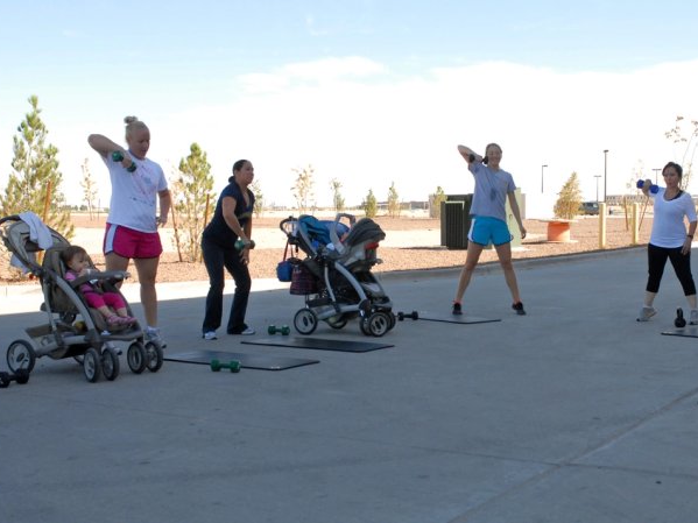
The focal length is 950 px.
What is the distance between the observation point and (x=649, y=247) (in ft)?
33.2

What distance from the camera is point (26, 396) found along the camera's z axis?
6443 millimetres

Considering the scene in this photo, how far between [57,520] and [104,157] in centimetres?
449

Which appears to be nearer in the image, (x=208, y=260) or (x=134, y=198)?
(x=134, y=198)

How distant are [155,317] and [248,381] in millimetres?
1818

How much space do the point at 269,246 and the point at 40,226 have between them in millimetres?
20173

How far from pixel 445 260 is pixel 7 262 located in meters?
8.97

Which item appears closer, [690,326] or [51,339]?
[51,339]

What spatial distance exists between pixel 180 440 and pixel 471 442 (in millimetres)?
1577

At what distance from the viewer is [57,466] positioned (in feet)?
15.3

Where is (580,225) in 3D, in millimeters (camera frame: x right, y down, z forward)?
(12444, -1939, 50836)

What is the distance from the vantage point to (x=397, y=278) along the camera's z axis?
15906 millimetres

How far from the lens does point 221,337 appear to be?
9446mm

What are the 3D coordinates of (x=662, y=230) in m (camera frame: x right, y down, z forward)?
(3.28, -0.33, 9.92)

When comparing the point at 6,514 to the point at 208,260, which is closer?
the point at 6,514

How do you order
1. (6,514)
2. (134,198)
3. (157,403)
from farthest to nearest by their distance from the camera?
(134,198) > (157,403) > (6,514)

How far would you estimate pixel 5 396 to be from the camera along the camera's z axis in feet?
21.2

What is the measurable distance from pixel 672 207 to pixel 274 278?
7.36 meters

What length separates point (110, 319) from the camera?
280 inches

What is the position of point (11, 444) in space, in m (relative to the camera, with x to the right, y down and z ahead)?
(-1.83, 0.99, 5.13)

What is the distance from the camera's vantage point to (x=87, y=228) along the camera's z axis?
1931 inches

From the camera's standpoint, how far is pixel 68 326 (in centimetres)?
719

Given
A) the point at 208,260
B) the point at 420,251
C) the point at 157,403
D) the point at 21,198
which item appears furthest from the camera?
the point at 420,251
